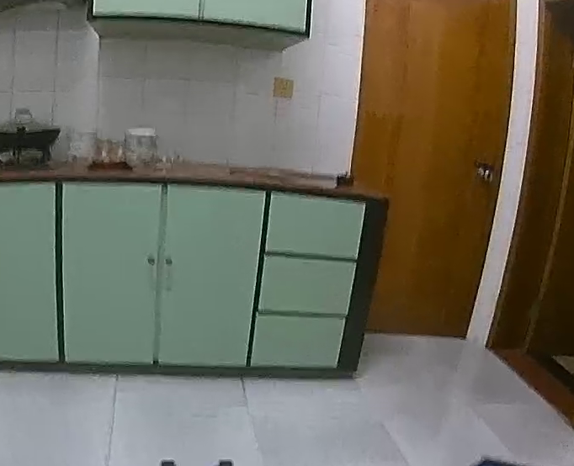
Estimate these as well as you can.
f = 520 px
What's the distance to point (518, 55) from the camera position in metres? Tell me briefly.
Estimated at 2.58 metres.

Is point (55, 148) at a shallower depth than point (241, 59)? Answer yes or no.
yes

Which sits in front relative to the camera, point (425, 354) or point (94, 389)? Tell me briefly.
Point (94, 389) is in front.

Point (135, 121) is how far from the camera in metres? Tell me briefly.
It's roughly 2.21 metres from the lens.

